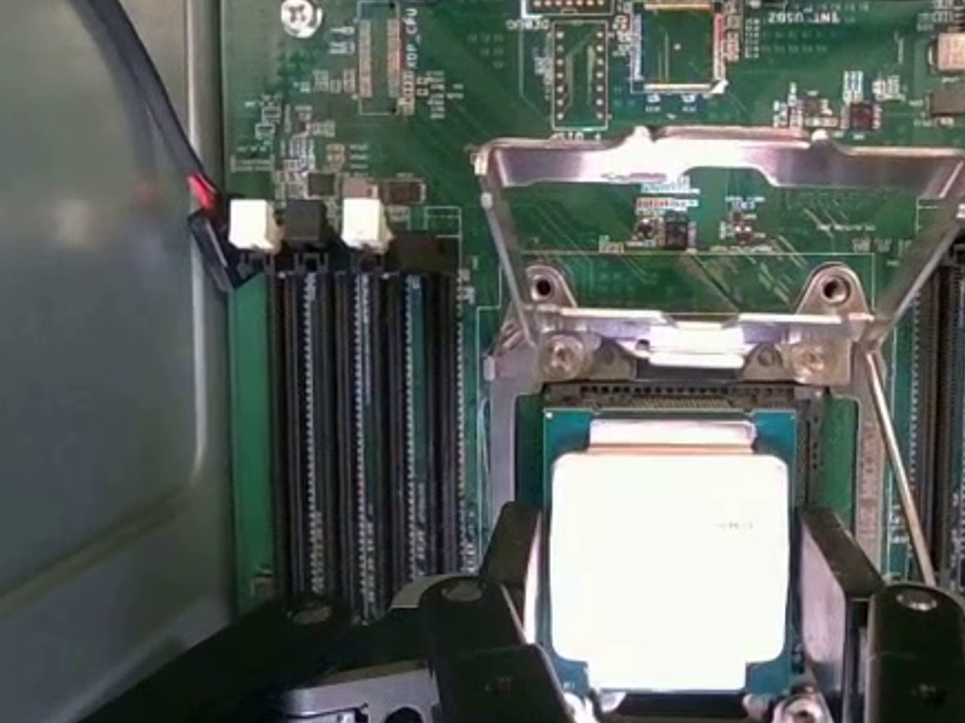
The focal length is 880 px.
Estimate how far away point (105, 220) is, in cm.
14.0
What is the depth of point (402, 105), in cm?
17.0
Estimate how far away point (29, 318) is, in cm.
12.3
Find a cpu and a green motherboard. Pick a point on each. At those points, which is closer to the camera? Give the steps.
Cpu: at (671, 566), depth ~ 14.3 cm
Green motherboard: at (313, 114), depth ~ 17.1 cm
Comparison: 14.3 < 17.1
Closer to the camera: cpu
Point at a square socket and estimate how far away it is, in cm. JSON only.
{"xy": [666, 358], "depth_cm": 16.3}
